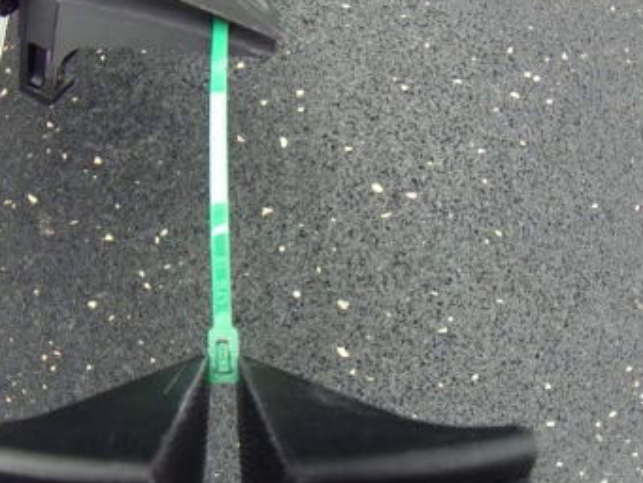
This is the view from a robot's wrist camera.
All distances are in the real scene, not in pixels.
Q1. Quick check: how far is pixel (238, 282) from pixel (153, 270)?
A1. 5.3 cm

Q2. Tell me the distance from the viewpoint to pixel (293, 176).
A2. 24.1 cm

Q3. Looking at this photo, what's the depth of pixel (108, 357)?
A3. 23.8 cm

